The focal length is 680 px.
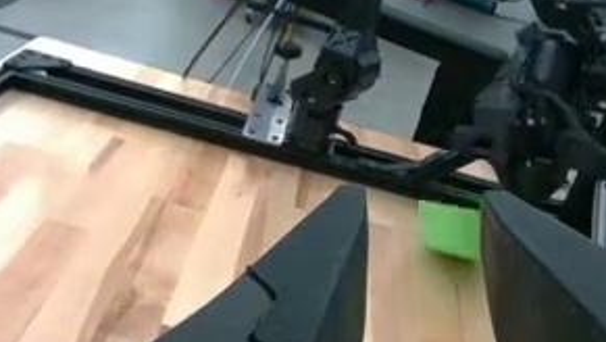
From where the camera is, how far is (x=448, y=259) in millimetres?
553

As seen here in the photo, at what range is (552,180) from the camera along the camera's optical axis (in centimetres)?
58.8

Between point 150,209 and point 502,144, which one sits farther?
point 502,144

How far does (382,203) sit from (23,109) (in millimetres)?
299

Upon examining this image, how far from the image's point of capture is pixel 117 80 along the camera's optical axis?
578 millimetres

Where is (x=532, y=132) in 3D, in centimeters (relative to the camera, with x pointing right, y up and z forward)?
(20.2, 3.4, 57.7)

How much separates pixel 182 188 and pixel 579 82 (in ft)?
1.156

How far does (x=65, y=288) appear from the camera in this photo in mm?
417

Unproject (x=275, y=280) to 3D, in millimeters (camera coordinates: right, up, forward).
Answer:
(-3, -12, 75)

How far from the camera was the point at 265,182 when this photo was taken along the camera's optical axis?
553mm

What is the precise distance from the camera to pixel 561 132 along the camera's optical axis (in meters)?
0.572

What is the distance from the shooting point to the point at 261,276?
77 millimetres

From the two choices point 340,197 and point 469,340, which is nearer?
point 340,197

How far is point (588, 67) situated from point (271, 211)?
30.2 centimetres

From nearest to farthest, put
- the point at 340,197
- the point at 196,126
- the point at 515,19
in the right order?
the point at 340,197 < the point at 196,126 < the point at 515,19

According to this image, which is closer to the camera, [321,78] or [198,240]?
[198,240]

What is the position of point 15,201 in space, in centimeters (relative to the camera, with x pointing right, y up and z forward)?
(-18.5, -1.8, 46.0)

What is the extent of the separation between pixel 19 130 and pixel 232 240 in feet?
0.589

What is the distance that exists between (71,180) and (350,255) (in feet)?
1.446

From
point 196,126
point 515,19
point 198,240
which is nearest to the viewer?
point 198,240

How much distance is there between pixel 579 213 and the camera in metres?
0.613

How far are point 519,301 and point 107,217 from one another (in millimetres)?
415

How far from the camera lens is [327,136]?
58.4cm
